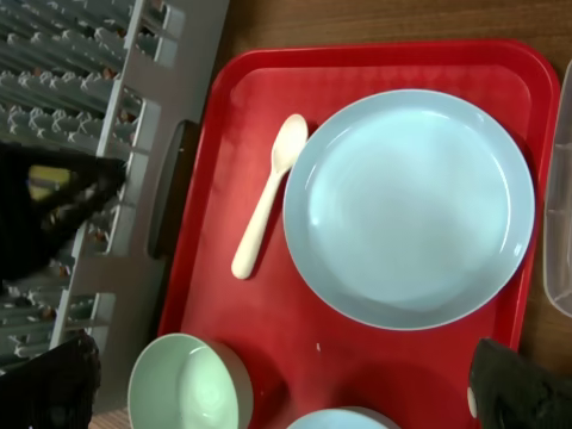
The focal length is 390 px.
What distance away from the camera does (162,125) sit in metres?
0.376

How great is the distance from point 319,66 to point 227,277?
217 mm

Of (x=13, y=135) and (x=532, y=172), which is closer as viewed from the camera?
(x=532, y=172)

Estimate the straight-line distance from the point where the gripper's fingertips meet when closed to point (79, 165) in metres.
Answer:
0.172

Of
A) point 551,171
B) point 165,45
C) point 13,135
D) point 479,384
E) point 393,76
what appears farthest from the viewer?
point 13,135

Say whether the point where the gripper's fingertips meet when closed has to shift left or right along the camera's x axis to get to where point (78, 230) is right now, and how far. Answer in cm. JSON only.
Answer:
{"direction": "left", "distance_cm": 11.6}

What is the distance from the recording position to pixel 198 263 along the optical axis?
15.30 inches

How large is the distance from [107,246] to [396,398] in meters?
0.279

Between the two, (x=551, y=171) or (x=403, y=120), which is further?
(x=403, y=120)

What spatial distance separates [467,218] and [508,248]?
3.4 centimetres

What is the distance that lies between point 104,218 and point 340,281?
21.4cm

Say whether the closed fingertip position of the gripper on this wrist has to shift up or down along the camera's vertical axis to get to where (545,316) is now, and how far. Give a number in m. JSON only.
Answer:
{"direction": "down", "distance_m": 0.035}

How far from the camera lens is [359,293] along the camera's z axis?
0.312 m

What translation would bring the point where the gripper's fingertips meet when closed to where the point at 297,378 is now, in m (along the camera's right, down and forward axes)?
(0.010, 0.105, 0.234)

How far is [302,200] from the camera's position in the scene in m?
0.340

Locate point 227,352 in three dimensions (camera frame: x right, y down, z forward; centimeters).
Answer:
(-5.2, 12.2, 34.2)

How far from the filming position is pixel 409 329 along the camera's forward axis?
276mm

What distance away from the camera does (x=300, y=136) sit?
34.8cm

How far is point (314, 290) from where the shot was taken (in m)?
0.316

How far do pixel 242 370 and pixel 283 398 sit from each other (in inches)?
1.67

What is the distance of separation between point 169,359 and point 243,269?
0.107 meters

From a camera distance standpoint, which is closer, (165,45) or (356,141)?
(356,141)

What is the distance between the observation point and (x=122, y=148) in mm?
345

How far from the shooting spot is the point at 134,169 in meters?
0.358

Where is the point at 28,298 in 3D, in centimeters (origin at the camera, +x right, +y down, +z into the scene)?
(-29.5, 9.6, 43.7)

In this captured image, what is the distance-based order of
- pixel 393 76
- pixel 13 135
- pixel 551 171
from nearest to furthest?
pixel 551 171 < pixel 393 76 < pixel 13 135

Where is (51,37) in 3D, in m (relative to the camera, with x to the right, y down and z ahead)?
(-0.285, -0.215, 0.464)
